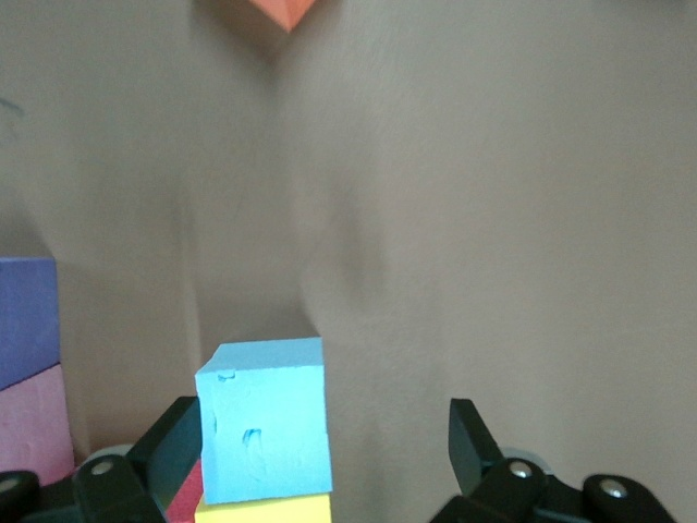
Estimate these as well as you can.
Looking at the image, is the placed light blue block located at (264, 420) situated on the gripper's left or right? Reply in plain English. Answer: Pretty sure it's left.
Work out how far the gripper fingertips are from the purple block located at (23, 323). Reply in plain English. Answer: My estimate: 16.1 cm.
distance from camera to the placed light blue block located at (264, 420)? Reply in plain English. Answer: 16.7 cm.
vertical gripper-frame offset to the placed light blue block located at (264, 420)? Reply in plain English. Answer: Just 0.1 cm up.
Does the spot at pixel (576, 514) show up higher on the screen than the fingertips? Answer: No.
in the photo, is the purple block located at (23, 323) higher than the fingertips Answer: Yes.
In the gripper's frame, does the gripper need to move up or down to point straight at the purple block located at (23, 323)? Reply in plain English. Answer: Go up.
